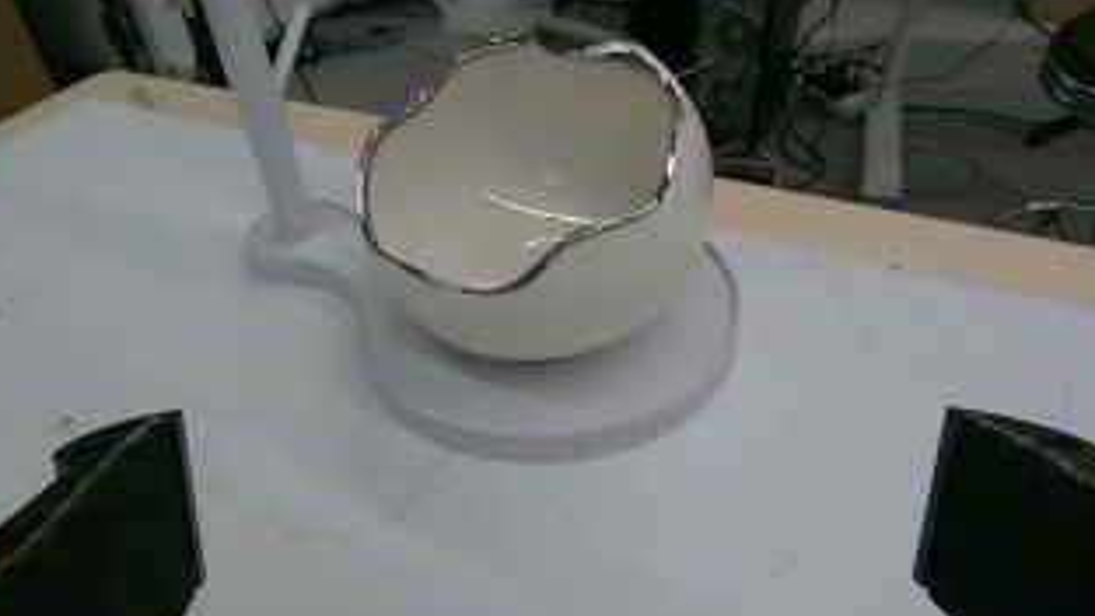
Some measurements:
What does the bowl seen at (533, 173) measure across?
124 mm

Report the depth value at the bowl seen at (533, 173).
About 334 mm from the camera.

